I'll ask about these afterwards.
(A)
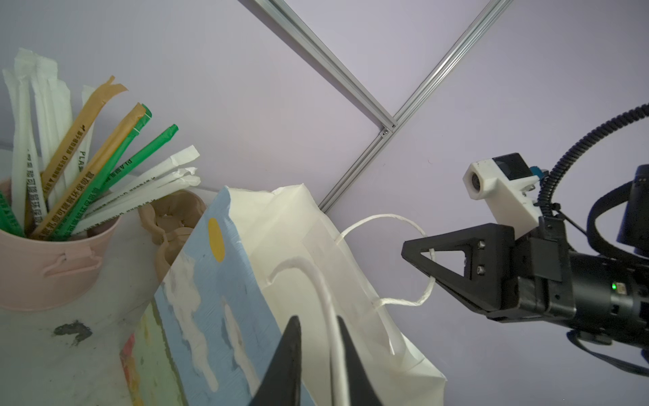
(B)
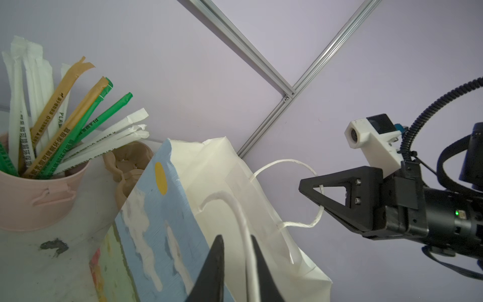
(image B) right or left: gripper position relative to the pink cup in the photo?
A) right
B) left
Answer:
A
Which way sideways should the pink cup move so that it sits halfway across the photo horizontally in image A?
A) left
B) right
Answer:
B
